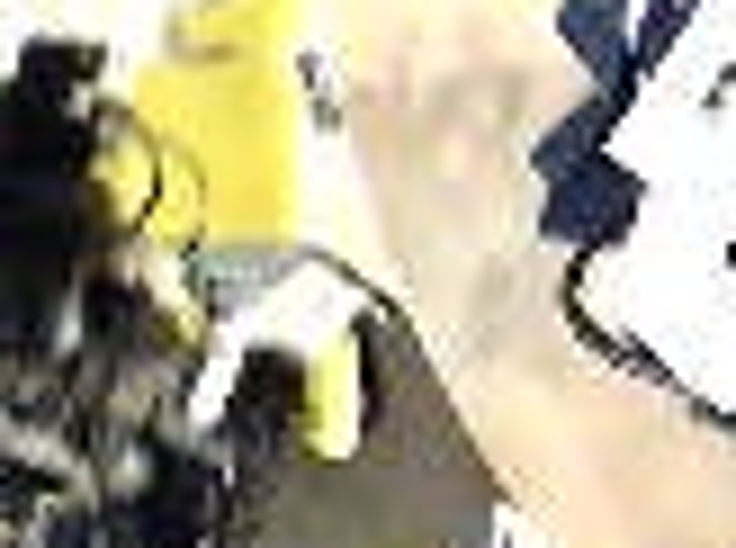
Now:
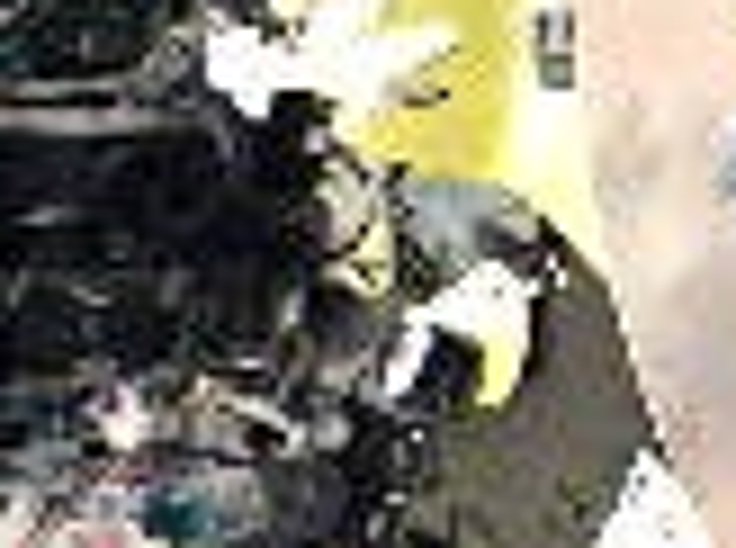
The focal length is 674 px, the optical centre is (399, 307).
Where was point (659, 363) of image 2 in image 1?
[494, 419]
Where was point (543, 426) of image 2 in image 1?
[394, 483]
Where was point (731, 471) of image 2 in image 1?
[600, 521]
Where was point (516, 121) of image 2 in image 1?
[300, 172]
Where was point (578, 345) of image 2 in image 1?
[415, 376]
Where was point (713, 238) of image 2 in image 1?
[522, 274]
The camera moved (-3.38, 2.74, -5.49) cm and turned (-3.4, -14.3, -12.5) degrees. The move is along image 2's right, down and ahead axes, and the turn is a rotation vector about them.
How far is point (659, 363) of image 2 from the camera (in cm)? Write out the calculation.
Same point in image 1: (494, 419)
Lens distortion: too large to triangulate
Estimated depth ≈ 42.9 cm
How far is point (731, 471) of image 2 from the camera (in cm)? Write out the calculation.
Same point in image 1: (600, 521)
Lens distortion: too large to triangulate
Estimated depth ≈ 38.0 cm
